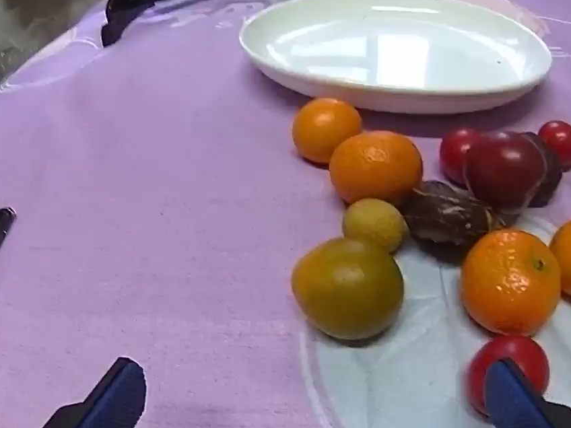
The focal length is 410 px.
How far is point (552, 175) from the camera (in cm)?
19.3
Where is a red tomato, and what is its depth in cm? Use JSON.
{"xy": [561, 136], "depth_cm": 21.2}
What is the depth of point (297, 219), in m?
0.205
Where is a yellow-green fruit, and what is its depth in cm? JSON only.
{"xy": [347, 282], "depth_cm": 14.1}
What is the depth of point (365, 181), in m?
0.182
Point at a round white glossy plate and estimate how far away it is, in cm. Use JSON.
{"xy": [370, 48], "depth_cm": 33.1}
